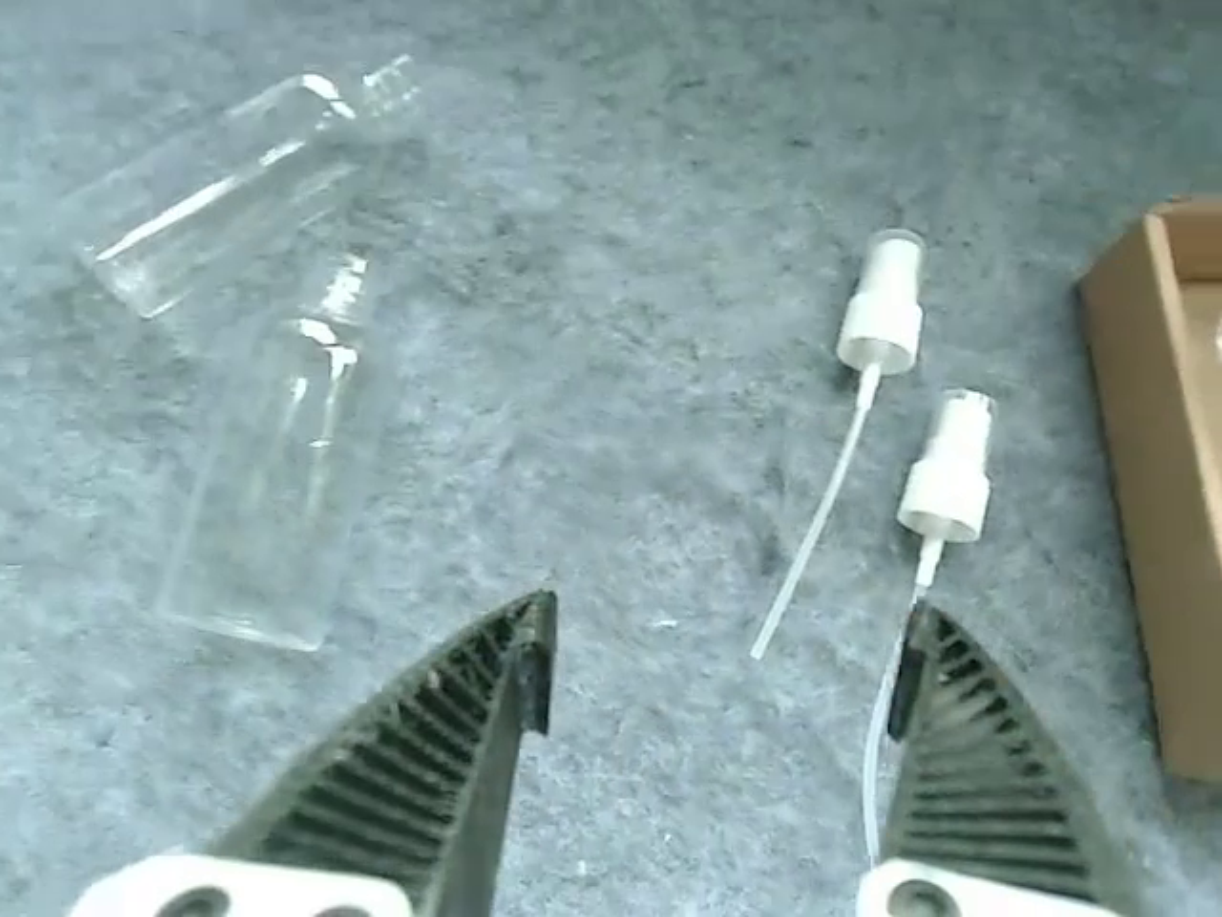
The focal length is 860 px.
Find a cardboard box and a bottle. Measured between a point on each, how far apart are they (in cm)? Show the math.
Cardboard box: pixel (1152, 295), depth ≈ 23.7 cm
Bottle: pixel (260, 545), depth ≈ 25.1 cm
Offset in the image plane ≈ 26.0 cm
Depth offset = 25.1 − 23.7 = 1.4 cm
Distance = √(offset in the image plane² + depth offset²) = √(26.0² + 1.4²) = 26.0 cm
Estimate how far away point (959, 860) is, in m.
0.084
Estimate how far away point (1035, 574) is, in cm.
25.5
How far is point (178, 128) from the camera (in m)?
0.282
